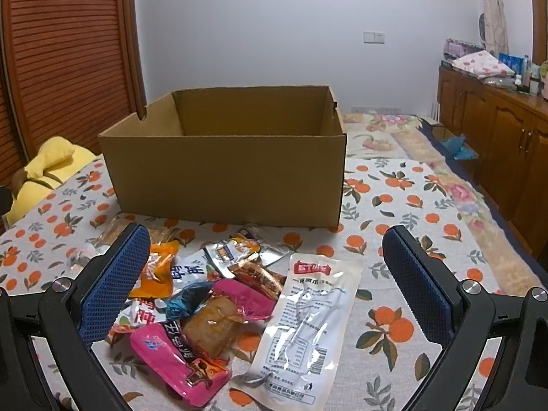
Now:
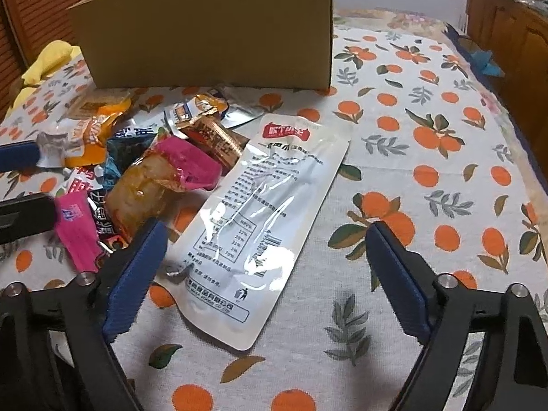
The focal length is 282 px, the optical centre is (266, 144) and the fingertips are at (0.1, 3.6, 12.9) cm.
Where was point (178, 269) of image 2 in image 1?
[257, 377]
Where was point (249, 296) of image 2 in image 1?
[314, 387]
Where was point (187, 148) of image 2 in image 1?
[244, 289]
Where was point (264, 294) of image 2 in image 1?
[323, 384]
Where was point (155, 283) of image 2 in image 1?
[233, 389]
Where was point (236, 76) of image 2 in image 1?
[260, 217]
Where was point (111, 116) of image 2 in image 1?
[163, 255]
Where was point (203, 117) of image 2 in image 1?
[250, 262]
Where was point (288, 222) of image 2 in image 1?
[328, 337]
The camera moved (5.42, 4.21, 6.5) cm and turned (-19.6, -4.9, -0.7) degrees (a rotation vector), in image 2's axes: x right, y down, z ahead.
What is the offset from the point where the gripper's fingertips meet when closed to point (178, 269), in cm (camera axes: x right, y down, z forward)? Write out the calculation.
Match in image 1: (257, 377)
Lens distortion: noticeable, but triangulation still works here
With the camera's turn undone = (257, 377) rotated by (19.6, 4.9, 0.7) degrees = (279, 247)
Parallax in x = 279 - 178 = 101 px
Pixels from centre = 279 - 266 = 13 px
Depth = (focal length * move right - pixels from centre * move ahead) / parallax = (282 * 5.42 - 13 * 6.5) / 101 = (1528.44 - 84.5) / 101 = 1443.94 / 101 = 14.3 cm
Right of the camera ~ -5.0 cm
Down from the camera ~ 7.1 cm
From the fingertips = (right, down, depth) - fingertips = (-5.0, 7.1, 14.3) - (0.1, 3.6, 12.9) = (-5.1, 3.5, 1.4) cm
Between the fingers? no
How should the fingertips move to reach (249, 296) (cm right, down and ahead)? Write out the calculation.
Match in image 1: (314, 387)
Lens distortion: too large to triangulate
Depth ~ 12.3 cm
Right of the camera ~ -0.8 cm
Down from the camera ~ 7.4 cm
From the fingertips = (right, down, depth) - fingertips = (-0.8, 7.4, 12.3) - (0.1, 3.6, 12.9) = (-0.9, 3.8, -0.6) cm
Between the fingers? no
